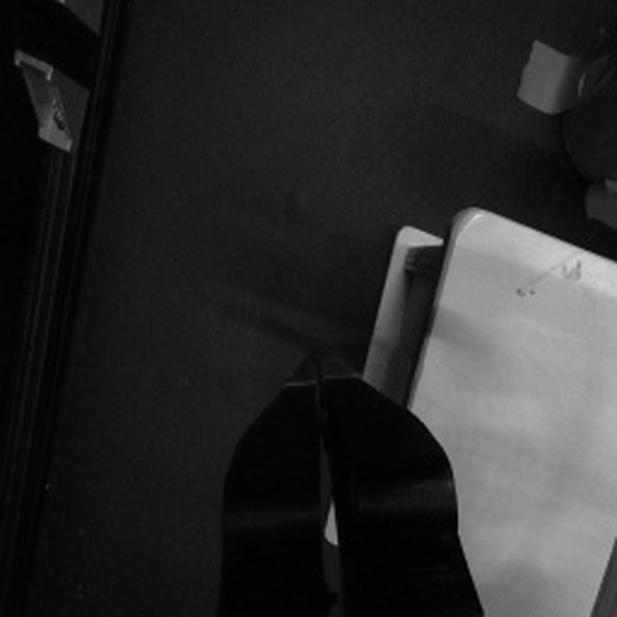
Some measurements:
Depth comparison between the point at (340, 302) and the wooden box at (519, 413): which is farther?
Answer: the point at (340, 302)
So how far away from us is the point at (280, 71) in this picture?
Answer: 211 mm
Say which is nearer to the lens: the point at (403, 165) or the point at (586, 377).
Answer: the point at (586, 377)
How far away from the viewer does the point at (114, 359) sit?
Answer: 235 mm
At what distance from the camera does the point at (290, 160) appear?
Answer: 215 mm
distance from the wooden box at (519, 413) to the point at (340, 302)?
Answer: 115 mm
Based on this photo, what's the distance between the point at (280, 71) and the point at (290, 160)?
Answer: 37 mm
